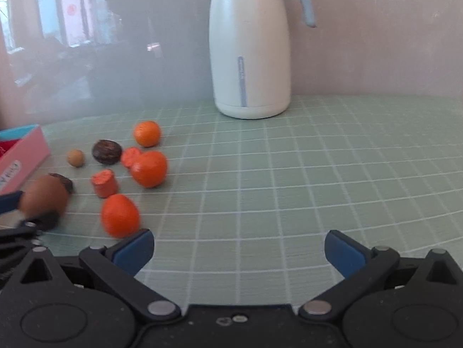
Going sideways from the right border of the picture to the tangerine at pixel (149, 170), would the path cross the white jug's horizontal position? Answer: yes
If this photo were rotated 180 degrees, which side would the tangerine at pixel (149, 170) be on, left or right? Answer: right
